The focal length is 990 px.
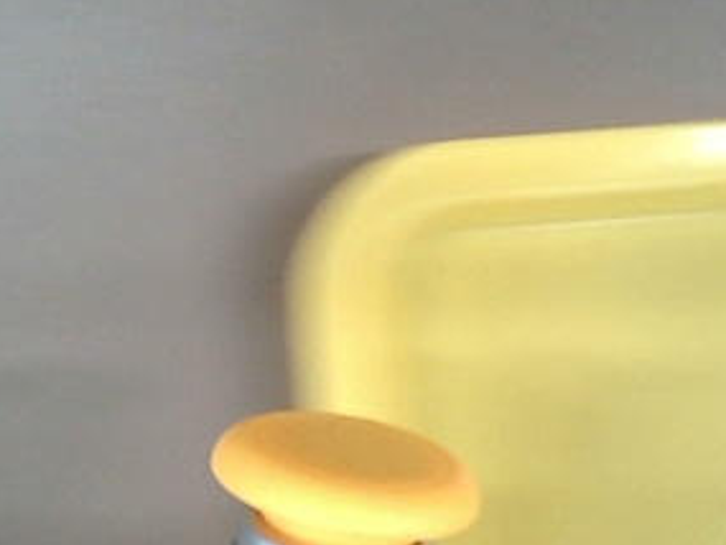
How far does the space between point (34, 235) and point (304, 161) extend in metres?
0.072

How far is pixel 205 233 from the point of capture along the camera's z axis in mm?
258

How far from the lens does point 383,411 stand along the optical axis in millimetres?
262

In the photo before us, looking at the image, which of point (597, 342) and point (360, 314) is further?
point (597, 342)

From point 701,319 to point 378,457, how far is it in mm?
155

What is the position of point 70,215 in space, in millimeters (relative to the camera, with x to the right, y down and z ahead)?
(-75, -14, 255)

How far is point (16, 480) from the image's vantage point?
26.3 cm

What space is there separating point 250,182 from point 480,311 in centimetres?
6.9

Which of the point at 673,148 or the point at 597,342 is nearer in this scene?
the point at 673,148

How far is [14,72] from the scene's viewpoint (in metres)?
0.250

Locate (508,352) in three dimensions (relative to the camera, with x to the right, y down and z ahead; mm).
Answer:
(39, 22, 268)

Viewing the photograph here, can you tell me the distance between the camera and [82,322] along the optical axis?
0.850 ft

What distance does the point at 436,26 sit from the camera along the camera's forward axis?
0.256 meters

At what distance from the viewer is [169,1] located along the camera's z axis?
0.250m

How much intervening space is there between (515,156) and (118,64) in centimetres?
10.1

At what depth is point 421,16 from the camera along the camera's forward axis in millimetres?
255

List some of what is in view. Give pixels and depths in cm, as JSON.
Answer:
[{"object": "yellow-capped button", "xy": [329, 538], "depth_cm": 13.3}]

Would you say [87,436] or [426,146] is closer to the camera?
[426,146]
